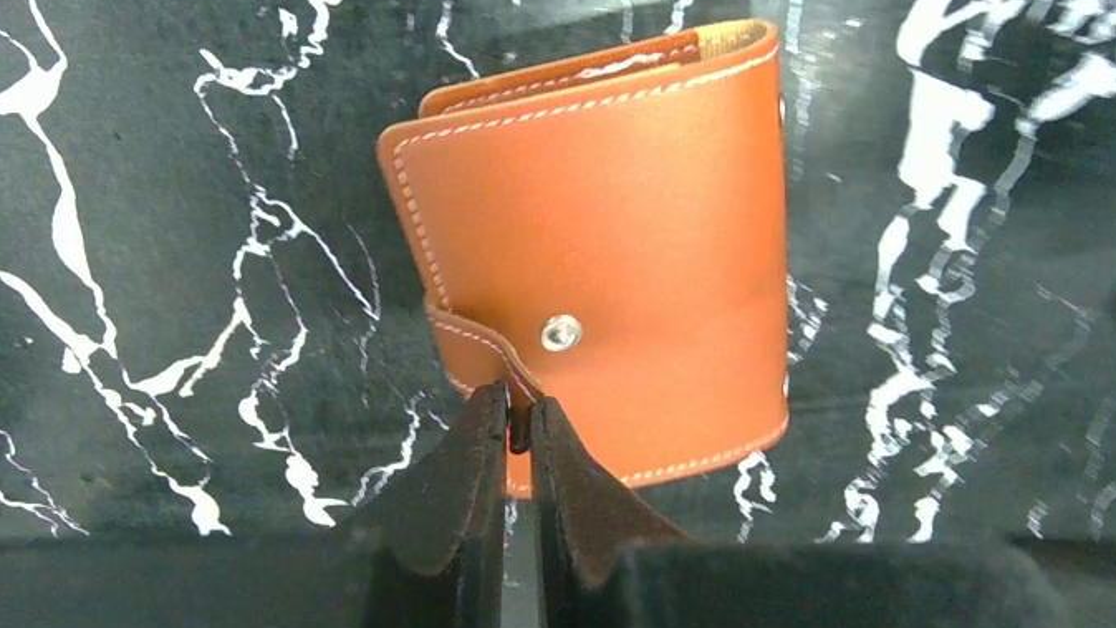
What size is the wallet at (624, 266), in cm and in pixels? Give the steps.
Real size ≈ 7.9 cm
Endpoints: (425, 314), (785, 229)
Size in pixels = √((785 - 425)² + (314 - 229)²) = 370 px
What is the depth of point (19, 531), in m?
0.215
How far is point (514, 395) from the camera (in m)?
0.146
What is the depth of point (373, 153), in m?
0.153
